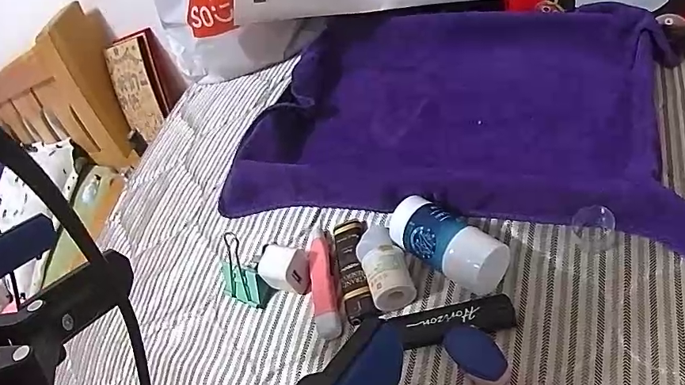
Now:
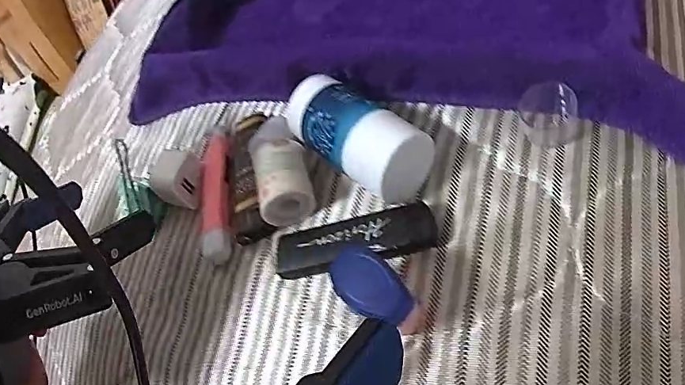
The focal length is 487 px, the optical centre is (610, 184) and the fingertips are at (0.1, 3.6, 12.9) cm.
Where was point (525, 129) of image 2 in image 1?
[575, 240]
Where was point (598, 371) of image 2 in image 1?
out of view
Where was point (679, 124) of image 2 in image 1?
out of view
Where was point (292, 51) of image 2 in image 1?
[380, 172]
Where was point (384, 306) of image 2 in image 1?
[488, 370]
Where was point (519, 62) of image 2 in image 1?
[568, 190]
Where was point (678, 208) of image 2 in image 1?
out of view
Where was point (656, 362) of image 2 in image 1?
out of view
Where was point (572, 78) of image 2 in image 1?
[610, 202]
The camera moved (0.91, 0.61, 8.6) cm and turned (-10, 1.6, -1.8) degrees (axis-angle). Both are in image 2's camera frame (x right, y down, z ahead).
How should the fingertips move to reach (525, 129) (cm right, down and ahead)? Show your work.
Same point in image 1: (575, 240)
Lens distortion: small
Without the rotation = (575, 240) rotated by (10, -1.6, 1.8) degrees = (561, 153)
Shift in x = 561 - 525 = 36 px
Pixels from centre = 561 - 610 = -49 px
Depth = (focal length × move right - pixels from centre × move ahead) / shift = (487 × 0.91 - (-49) × 8.6) / 36 = (443.17 - (-421.4)) / 36 = 864.57 / 36 = 24.0 cm
Right of the camera = (x - centre x) × depth / focal length = (525 - 610) × 24.0 / 487 = -4.2 cm
Down from the camera = (y - centre y) × depth / focal length = (129 - 184) × 24.0 / 487 = -2.7 cm
Offset = (right, down, depth) - fingertips = (-4.2, -2.7, 24.0) - (0.1, 3.6, 12.9) = (-4.3, -6.3, 11.1) cm
Is that point where the fingertips would close? no
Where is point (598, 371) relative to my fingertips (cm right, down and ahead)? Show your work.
Same point in image 1: out of view, so can't triangulate
Depth ≈ 17.8 cm
Right of the camera ≈ -0.5 cm
Down from the camera ≈ 7.2 cm
Offset = (right, down, depth) - fingertips = (-0.5, 7.2, 17.8) - (0.1, 3.6, 12.9) = (-0.6, 3.6, 4.9) cm
Is that point where the fingertips would close? no
